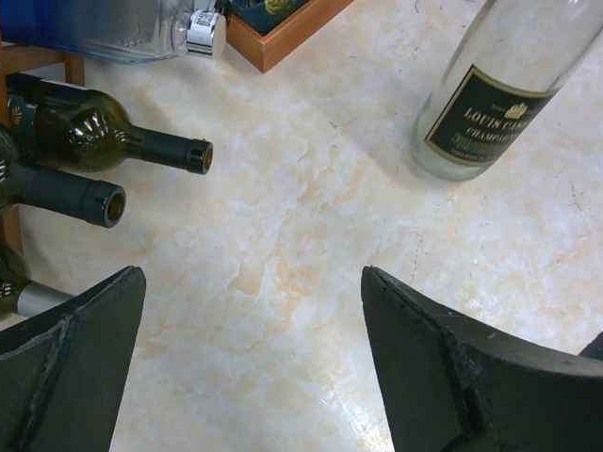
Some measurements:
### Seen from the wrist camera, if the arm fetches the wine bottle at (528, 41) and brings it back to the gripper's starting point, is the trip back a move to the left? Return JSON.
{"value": "yes"}

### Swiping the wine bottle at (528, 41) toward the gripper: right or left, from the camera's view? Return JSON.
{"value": "left"}

